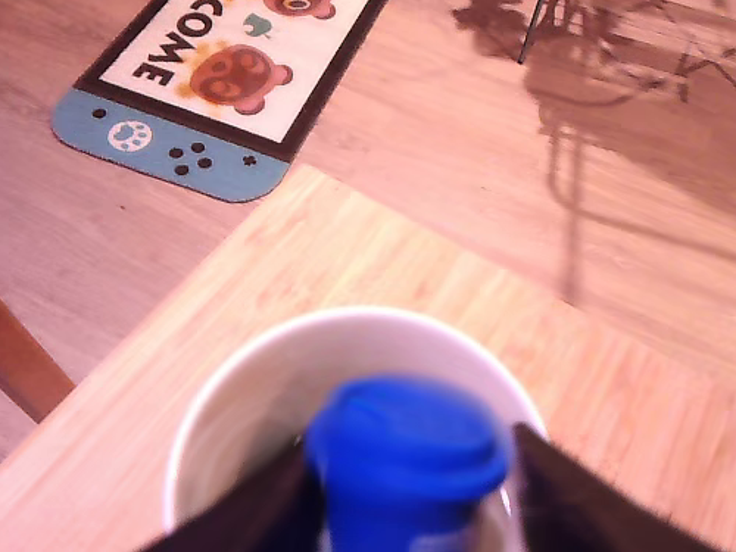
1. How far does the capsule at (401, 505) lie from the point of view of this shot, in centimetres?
Maybe 9.9cm.
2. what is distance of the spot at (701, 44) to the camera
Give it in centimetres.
Close to 155.3cm.
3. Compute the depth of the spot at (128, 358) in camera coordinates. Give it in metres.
Close to 0.230m.
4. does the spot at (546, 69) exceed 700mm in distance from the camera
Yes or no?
Yes
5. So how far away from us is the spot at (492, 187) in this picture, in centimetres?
Estimated at 125.7cm.
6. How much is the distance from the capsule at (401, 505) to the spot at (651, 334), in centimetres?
Close to 112.1cm.
